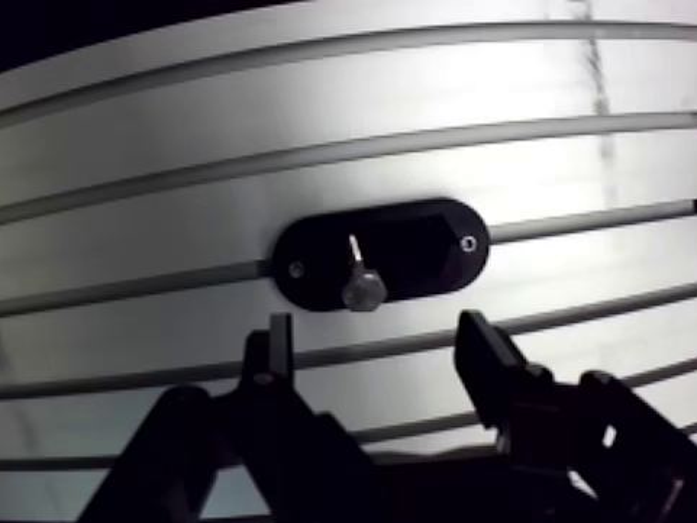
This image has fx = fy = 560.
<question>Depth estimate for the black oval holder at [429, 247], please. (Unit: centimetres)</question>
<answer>Roughly 24.9 centimetres</answer>
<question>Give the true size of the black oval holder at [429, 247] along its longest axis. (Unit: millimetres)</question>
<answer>Roughly 106 millimetres</answer>
